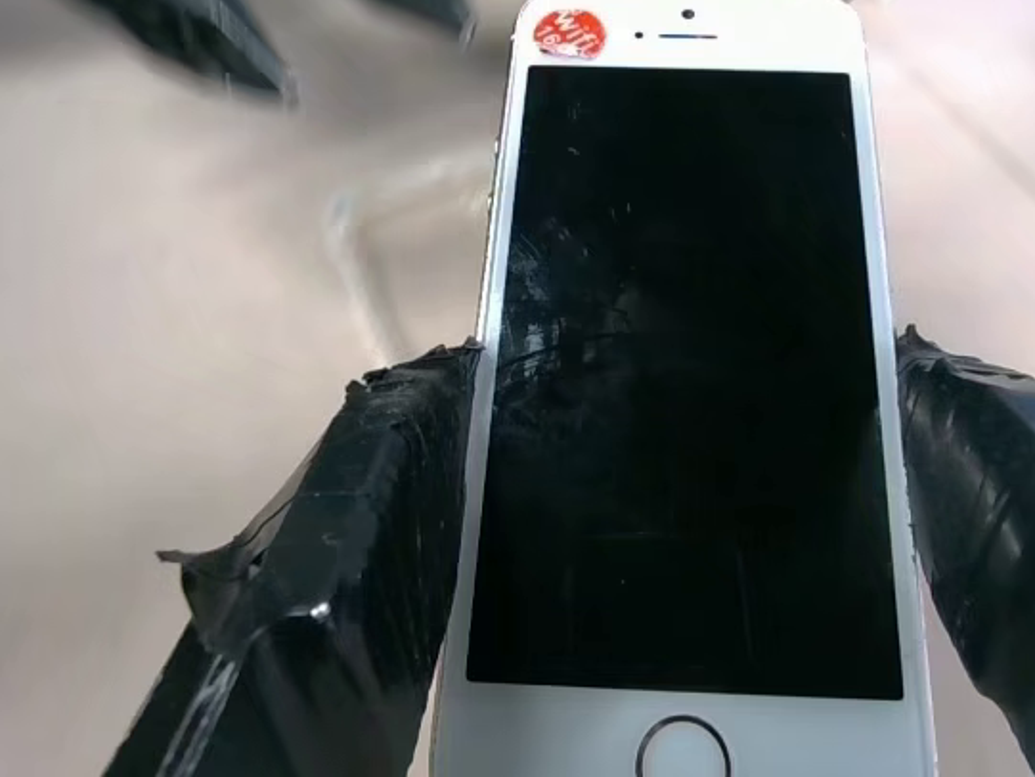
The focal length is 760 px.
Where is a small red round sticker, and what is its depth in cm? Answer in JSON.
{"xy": [571, 31], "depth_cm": 11.7}
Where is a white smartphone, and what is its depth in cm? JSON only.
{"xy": [685, 596], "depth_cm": 8.5}
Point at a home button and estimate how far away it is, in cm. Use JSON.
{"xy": [682, 747], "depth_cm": 7.9}
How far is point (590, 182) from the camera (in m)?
0.11
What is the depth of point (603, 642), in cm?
8.4
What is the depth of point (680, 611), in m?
0.09
